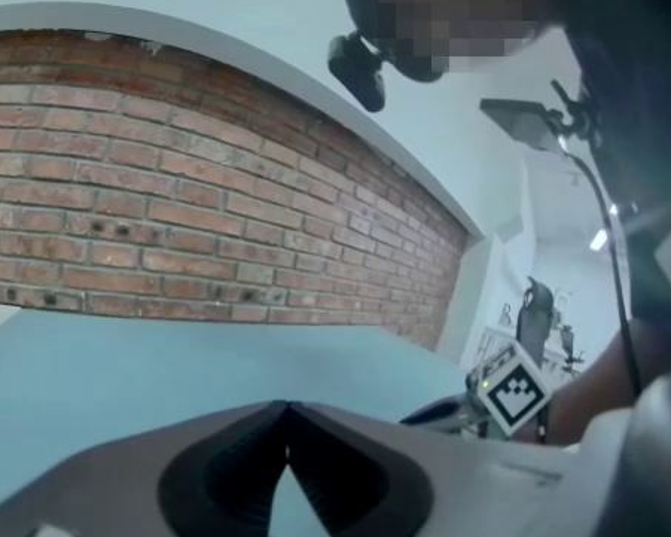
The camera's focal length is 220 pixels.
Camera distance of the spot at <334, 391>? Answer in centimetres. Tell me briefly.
The camera sees the spot at <334, 391> at a depth of 39.0 centimetres.
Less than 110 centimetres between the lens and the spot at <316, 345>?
Yep.
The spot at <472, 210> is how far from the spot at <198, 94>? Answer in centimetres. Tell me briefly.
Between the spot at <198, 94> and the spot at <472, 210>, the distance is 127.6 centimetres.
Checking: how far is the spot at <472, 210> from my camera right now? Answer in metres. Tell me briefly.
The camera sees the spot at <472, 210> at a depth of 1.158 metres.
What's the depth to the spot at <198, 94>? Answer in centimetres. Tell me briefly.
Relative to the camera, the spot at <198, 94> sits at a depth of 40.0 centimetres.
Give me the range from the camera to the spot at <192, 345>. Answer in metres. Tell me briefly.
The range from the camera to the spot at <192, 345> is 0.377 metres.
